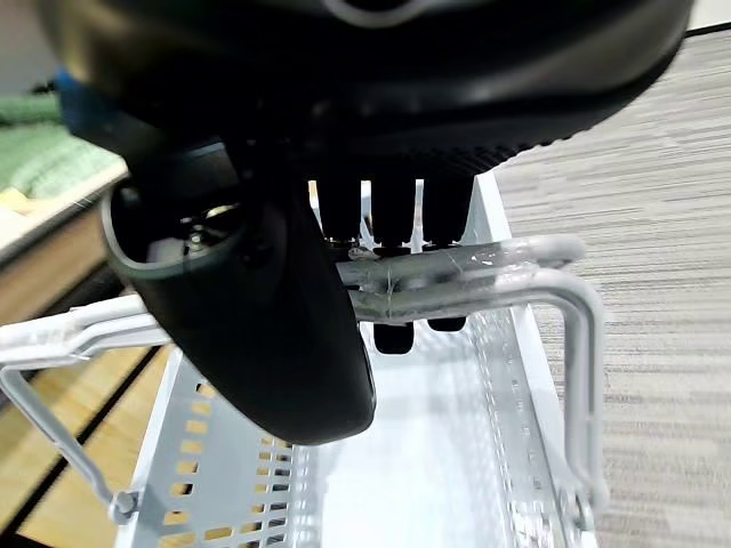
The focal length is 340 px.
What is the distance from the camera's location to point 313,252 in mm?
61

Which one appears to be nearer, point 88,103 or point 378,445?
point 88,103

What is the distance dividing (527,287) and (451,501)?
0.341m

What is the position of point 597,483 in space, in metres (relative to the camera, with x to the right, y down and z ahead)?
(0.075, 0.064, 0.111)

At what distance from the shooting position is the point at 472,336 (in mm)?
427

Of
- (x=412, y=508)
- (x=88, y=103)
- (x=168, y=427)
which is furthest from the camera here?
(x=412, y=508)

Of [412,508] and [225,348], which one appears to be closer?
[225,348]

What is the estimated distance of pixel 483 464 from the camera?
350 mm

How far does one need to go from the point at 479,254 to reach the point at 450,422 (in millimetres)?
346

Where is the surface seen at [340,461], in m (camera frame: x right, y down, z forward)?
(-0.026, 0.197, 0.387)

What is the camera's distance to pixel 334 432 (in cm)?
8.4

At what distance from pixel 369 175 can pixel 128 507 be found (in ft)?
0.846

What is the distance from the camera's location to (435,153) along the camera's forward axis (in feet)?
0.203

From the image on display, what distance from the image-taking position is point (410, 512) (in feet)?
1.136

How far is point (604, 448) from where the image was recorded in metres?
0.636

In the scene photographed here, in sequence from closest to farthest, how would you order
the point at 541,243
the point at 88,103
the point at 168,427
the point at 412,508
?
the point at 88,103 < the point at 541,243 < the point at 168,427 < the point at 412,508

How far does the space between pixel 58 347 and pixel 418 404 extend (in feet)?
1.164

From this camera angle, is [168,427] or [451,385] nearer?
[168,427]

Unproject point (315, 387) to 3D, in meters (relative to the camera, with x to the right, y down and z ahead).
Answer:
(-0.010, 0.021, 0.072)

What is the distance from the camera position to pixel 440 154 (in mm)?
63

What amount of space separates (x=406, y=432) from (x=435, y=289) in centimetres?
35.5

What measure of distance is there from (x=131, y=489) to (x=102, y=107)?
25.7 centimetres

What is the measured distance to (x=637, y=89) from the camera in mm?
54
